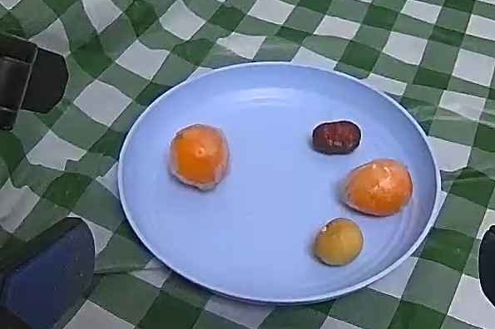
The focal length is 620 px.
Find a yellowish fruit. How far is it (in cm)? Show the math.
Location: (336, 243)
Edge pixels: (321, 260), (356, 225)
Span in the image = √((356 − 321)² + (260 − 225)²) = 49 px
Actual span ≈ 2.8 cm
Depth = focal length × actual span ÷ span in the image = 620 × 2.8 ÷ 49 = 35.4 cm
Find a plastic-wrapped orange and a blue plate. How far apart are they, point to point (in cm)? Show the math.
Plastic-wrapped orange: at (198, 157), depth ≈ 36.9 cm
Blue plate: at (240, 239), depth ≈ 35.7 cm
Difference across the image ≈ 5.4 cm
Depth difference = 36.9 − 35.7 = 1.2 cm
Total distance = √(difference across the image² + depth difference²) = √(5.4² + 1.2²) = 5.5 cm
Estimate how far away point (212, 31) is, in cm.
51.9
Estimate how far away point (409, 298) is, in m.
0.331
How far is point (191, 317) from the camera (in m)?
0.318
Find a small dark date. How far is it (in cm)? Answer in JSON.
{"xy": [332, 139], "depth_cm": 41.2}
